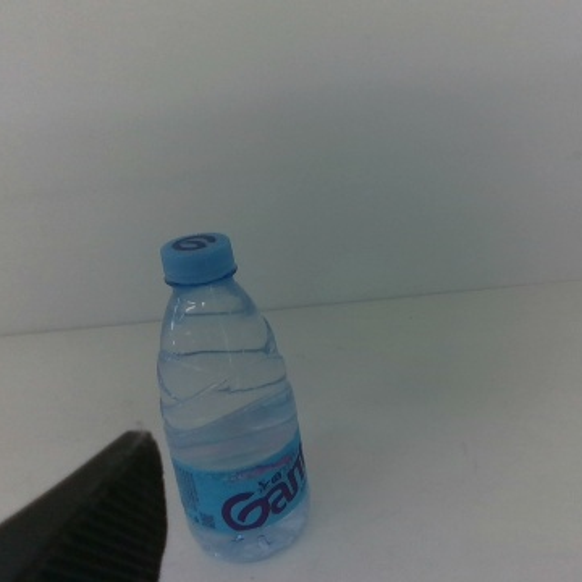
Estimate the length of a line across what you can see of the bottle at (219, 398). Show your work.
Actual size ≈ 6.1 cm
Edges: (162, 410), (288, 385)
Size in pixels = √((288 − 162)² + (410 − 385)²) = 128 px
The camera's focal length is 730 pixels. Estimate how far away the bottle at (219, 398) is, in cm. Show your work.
Depth = focal length × actual size ÷ size in pixels = 730 × 6.1 ÷ 128 = 34.8 cm
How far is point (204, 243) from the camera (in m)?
0.336
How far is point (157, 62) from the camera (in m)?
0.579
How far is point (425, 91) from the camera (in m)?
0.587
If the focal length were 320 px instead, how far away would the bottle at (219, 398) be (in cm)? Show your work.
Depth = focal length × actual size ÷ size in pixels = 320 × 6.1 ÷ 128 = 15.2 cm
